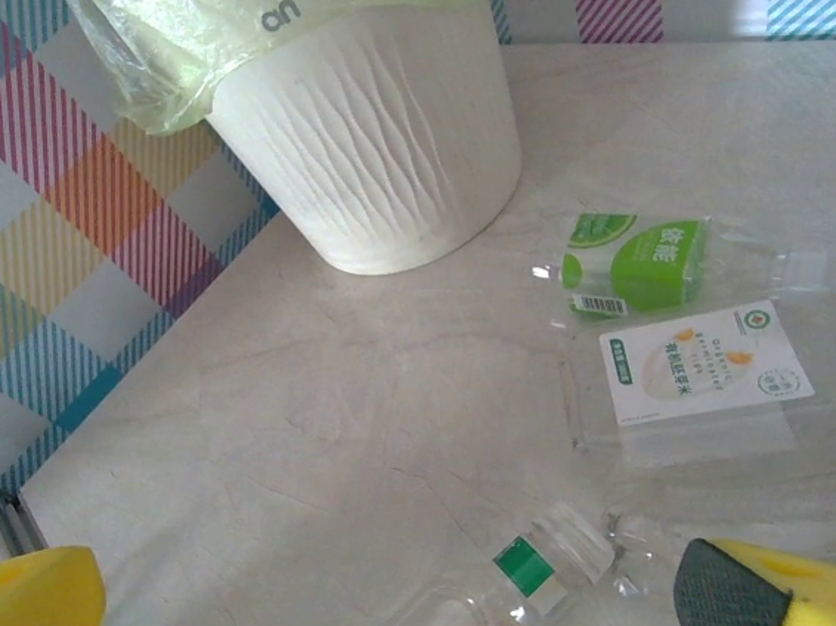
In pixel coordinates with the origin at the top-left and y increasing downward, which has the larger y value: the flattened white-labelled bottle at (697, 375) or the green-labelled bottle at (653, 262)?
the flattened white-labelled bottle

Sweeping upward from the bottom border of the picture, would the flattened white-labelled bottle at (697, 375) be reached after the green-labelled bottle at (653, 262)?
no

